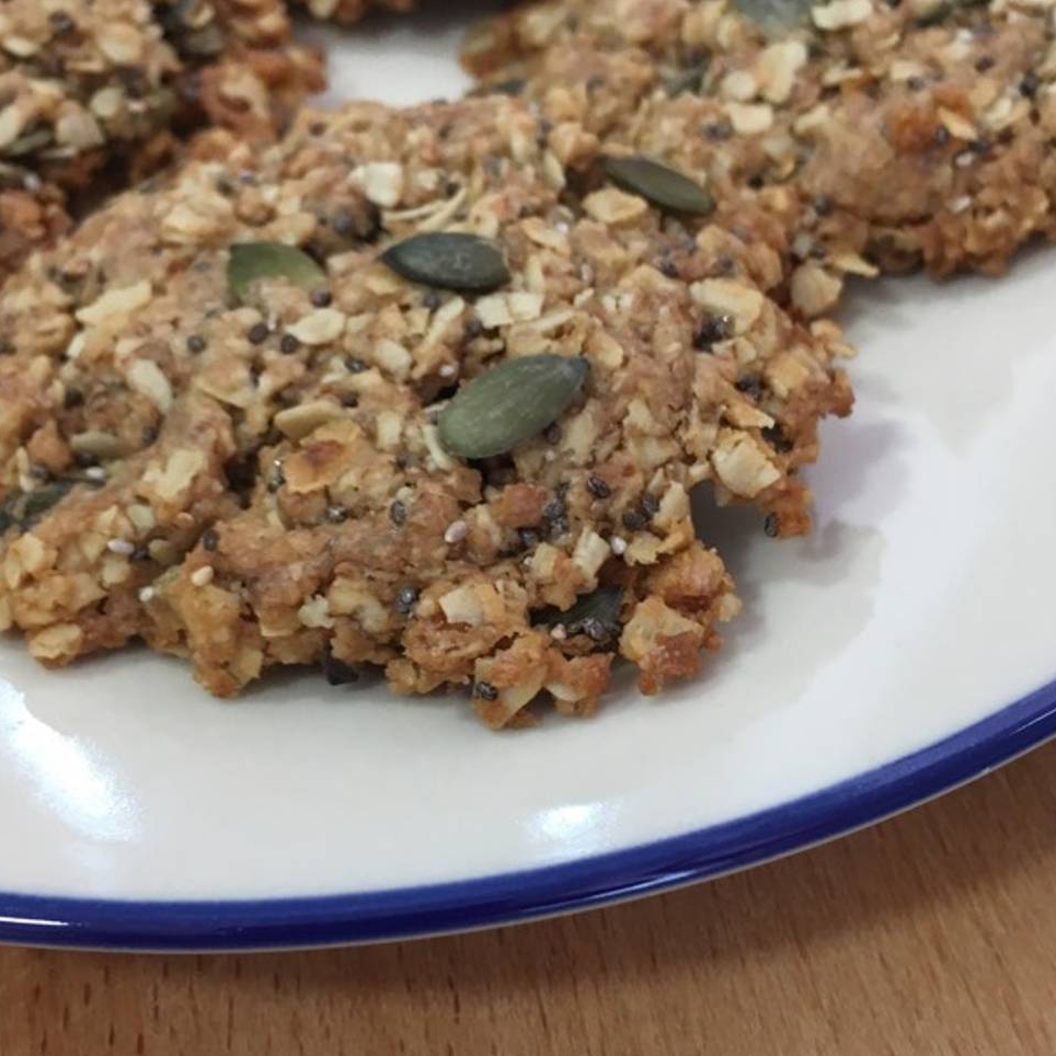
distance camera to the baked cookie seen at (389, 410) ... 18 centimeters
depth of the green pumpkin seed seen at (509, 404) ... 18 centimeters
